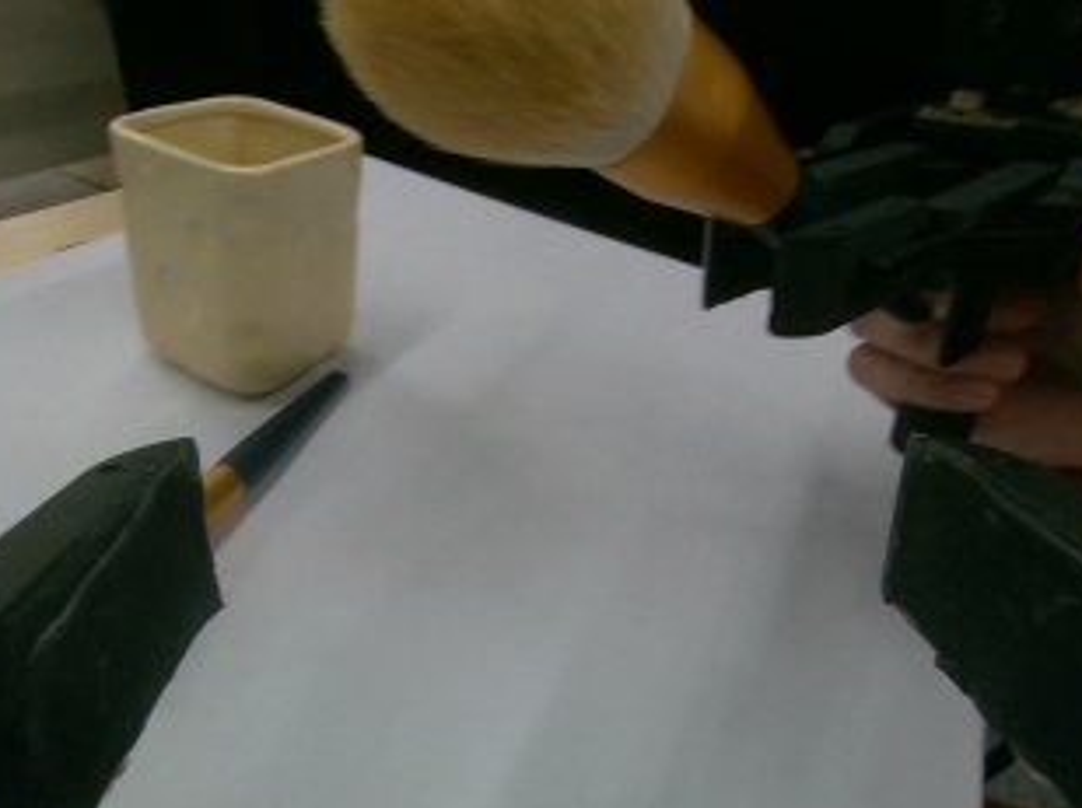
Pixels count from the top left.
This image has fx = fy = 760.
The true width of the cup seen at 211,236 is 9.6 centimeters.
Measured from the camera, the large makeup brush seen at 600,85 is 10.5 centimeters away.
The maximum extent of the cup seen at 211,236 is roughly 13.7 centimeters.
